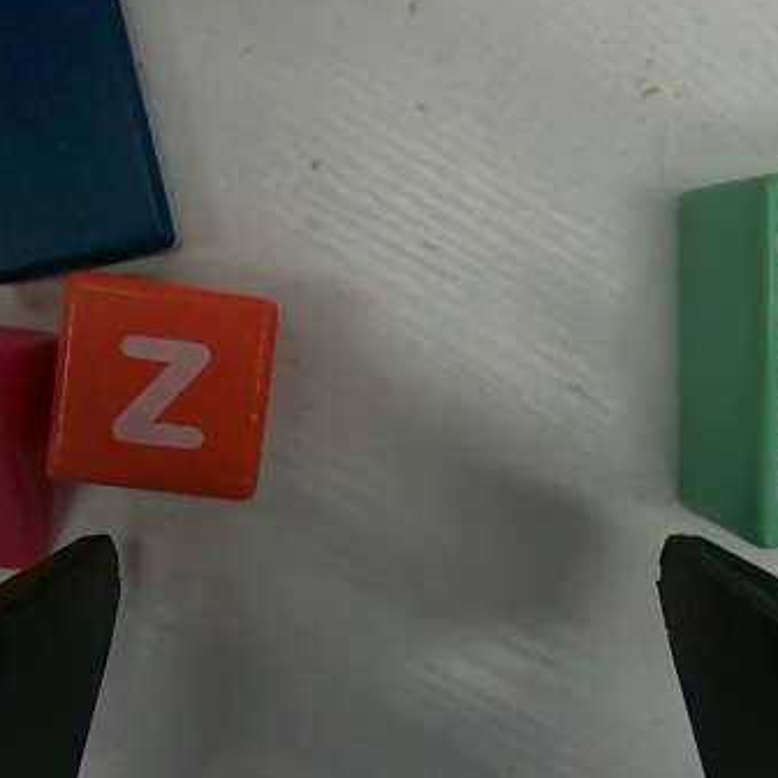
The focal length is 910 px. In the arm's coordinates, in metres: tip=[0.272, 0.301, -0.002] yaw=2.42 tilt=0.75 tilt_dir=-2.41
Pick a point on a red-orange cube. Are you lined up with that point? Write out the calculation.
Red-orange cube: at (163, 362)
Where the gripper would land if lowered vertically: (390, 523)
Error right in the image ≈ -0.034 m
Error up in the image ≈ 0.030 m
Image right, in the arm's axes = (cos(yaw), sin(yaw)) = (cos(2.42), sin(2.42)) = (-0.751, 0.661)
Image up, in the arm's axes = (-sin(yaw), cos(yaw)) = (-0.661, -0.751)
Move = error right · image right + error up · image up = -0.034 · (-0.751, 0.661) + 0.030 · (-0.661, -0.751) = (0.006, -0.045) m
New position = tip + move = (0.272, 0.301) + (0.006, -0.045) = (0.278, 0.256) m
Distance to move = √(0.006² + (-0.045)²) = 0.045 m
Lined up (within 0.02 m)? 0.045 ≥ 0.02, so no
